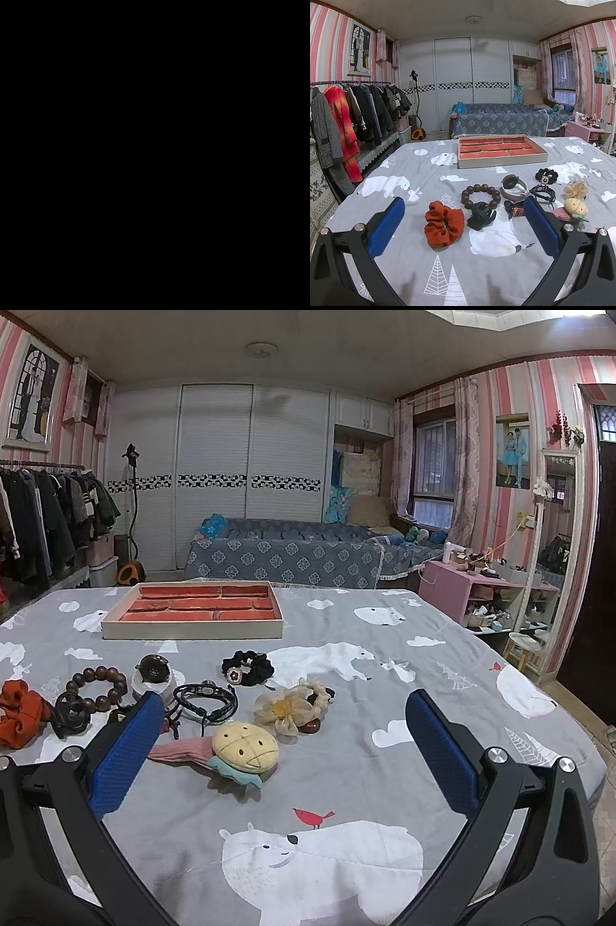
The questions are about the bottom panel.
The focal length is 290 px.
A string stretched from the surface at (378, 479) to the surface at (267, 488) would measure 1.63 m.
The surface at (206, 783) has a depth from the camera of 0.22 m.
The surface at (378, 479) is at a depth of 3.86 m.
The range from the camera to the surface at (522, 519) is 1.88 m.
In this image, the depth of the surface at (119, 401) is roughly 2.44 m.
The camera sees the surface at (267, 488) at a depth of 3.52 m.
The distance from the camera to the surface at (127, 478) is 2.96 m.
